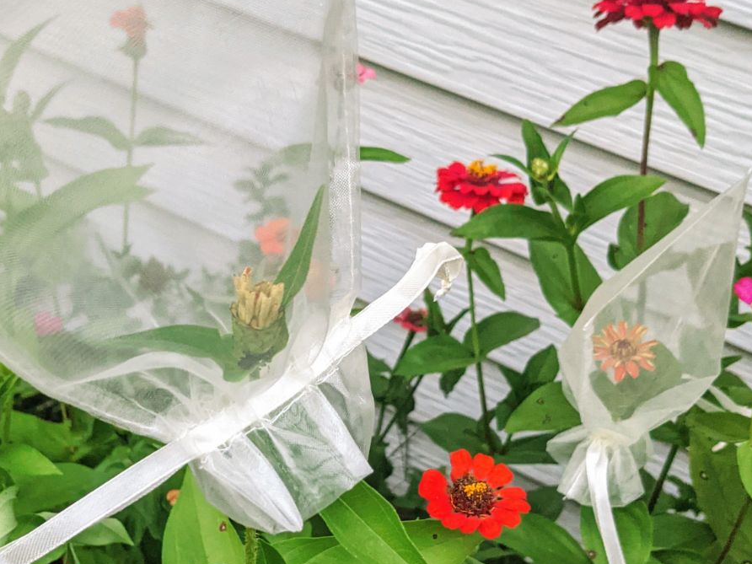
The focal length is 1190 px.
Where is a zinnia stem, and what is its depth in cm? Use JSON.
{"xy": [648, 125], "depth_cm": 54.1}
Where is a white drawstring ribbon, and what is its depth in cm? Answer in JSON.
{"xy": [185, 453], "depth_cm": 37.7}
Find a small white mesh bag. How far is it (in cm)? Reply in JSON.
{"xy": [647, 368], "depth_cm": 49.6}
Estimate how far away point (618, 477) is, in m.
0.52
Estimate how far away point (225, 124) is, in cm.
35.0
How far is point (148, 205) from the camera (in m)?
0.35
